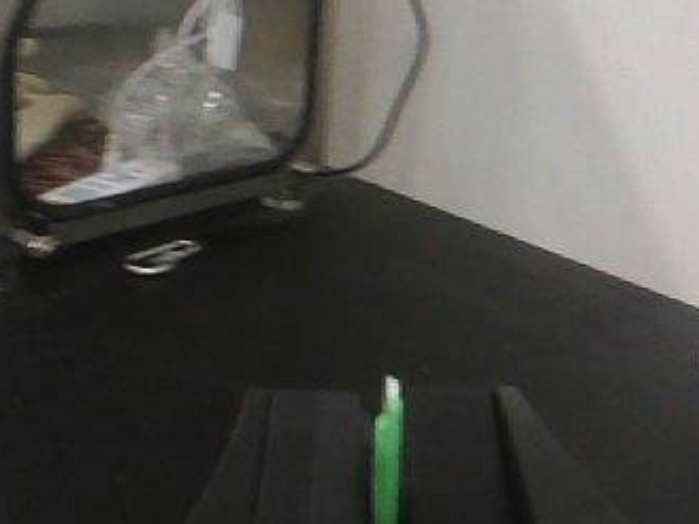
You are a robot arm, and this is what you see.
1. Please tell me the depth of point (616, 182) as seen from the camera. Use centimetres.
Depth: 110.6 cm.
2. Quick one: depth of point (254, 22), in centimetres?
111.0 cm from the camera.
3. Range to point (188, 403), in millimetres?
Somewhere near 807 mm.
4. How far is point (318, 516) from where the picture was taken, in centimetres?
9.6 cm or so.
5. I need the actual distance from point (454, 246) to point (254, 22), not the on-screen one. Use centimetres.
Best guess: 32.7 cm.
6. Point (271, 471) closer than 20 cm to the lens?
yep
